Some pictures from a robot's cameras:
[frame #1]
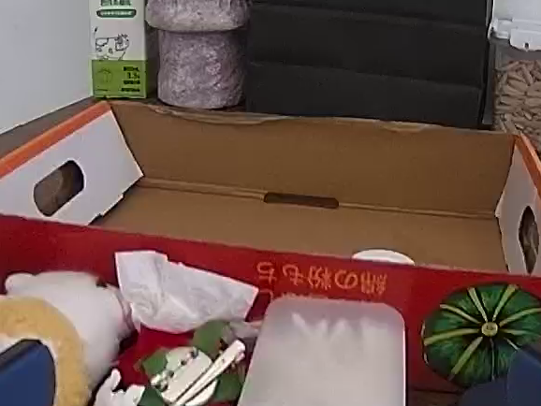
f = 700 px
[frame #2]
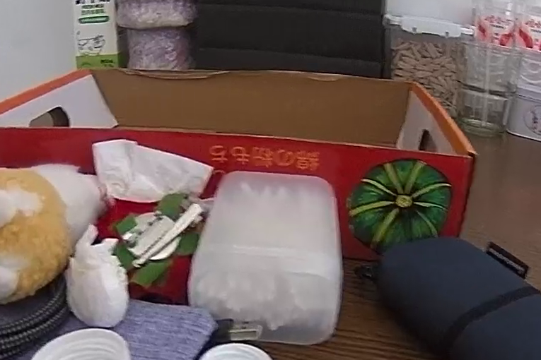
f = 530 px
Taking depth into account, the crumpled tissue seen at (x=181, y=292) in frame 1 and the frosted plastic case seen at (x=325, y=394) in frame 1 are 0.086 m apart.
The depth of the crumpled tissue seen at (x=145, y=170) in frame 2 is 0.284 m.
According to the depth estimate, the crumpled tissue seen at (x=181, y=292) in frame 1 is 0.308 m from the camera.
